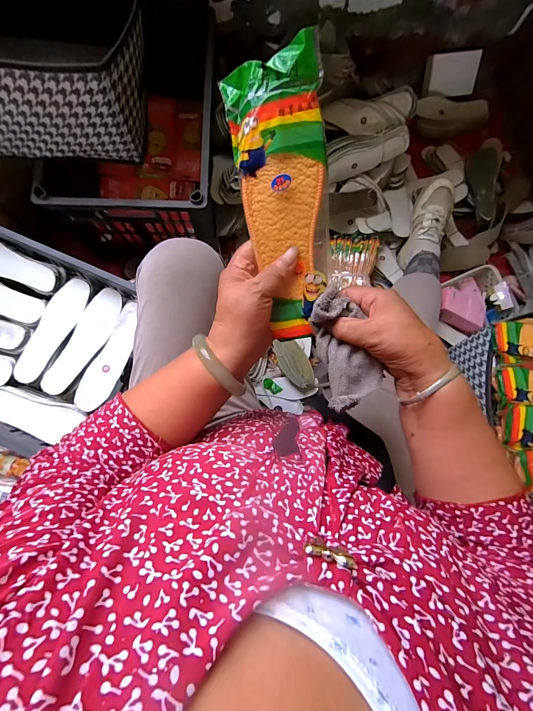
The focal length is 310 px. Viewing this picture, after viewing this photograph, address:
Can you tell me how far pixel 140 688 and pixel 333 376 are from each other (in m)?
0.242

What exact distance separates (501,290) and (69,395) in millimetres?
1044

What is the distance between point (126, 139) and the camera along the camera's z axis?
1.858ft

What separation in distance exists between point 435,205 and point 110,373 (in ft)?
2.818

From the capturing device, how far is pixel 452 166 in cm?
92.3

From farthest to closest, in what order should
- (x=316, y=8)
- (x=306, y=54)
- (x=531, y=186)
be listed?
1. (x=531, y=186)
2. (x=316, y=8)
3. (x=306, y=54)

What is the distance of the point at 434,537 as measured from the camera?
22.1 centimetres

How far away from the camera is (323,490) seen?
236mm

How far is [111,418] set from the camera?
29.3cm

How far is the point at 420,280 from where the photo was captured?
0.717 meters

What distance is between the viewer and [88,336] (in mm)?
605

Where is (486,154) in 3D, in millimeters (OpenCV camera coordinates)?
(614, -560, 860)

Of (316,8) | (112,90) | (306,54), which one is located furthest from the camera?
(316,8)

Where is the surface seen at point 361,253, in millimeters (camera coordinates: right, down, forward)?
(251, -269, 812)

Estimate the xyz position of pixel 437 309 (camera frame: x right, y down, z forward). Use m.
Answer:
(0.380, -0.102, 0.686)

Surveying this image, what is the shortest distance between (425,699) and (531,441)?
49.1cm

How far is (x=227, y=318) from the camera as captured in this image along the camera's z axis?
0.279 meters

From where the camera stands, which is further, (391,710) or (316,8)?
(316,8)

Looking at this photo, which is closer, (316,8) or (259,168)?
(259,168)

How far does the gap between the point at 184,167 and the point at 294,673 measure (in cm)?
97.6

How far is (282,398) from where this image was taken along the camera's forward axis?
0.796 meters

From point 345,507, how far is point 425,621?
7.1cm

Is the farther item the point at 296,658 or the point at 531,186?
the point at 531,186
